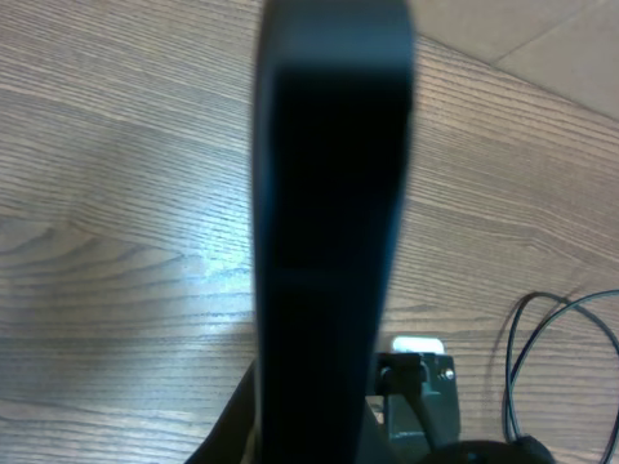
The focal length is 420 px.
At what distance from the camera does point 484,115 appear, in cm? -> 43.9 cm.
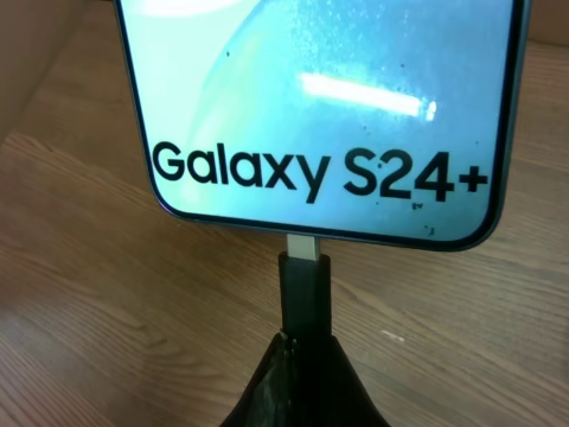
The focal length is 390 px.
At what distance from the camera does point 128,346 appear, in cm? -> 53.1 cm.
